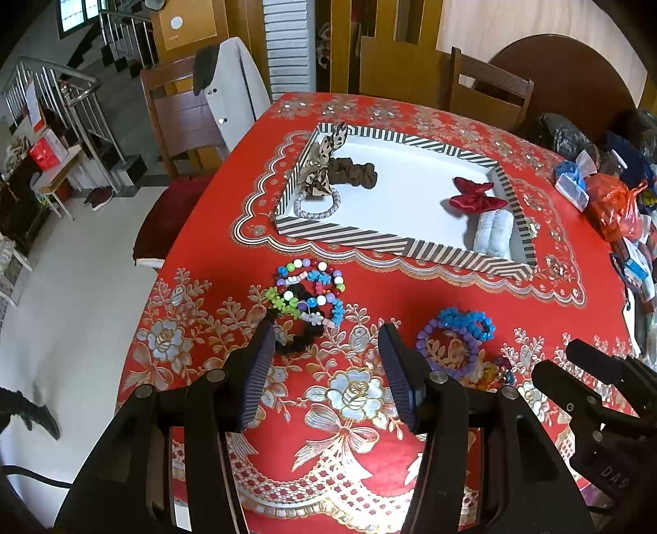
Query: How far is point [217, 325] from me, looking through this camera? Tell me briefly.
Result: Seen from the camera, point [217, 325] lies at a depth of 24.0 cm.
Query: From this vantage point, how far off is point [191, 358]? Tell me briefly.
Result: The range from the camera to point [191, 358] is 22.0 cm.
Query: Which is at a greater distance from the camera, point [265, 127] or point [331, 286]? Tell me briefly.
Result: Between point [265, 127] and point [331, 286], the one lying at greater depth is point [265, 127].
Query: Between point [403, 447] and point [450, 138], which is further from where the shot was taken? Tell me briefly.
Result: When point [450, 138] and point [403, 447] are compared by camera distance, the farther is point [450, 138].
Query: How far does point [224, 135] lie from the point of view of this shot? Tell me briefly.
Result: The distance from the camera to point [224, 135] is 77.2 cm.
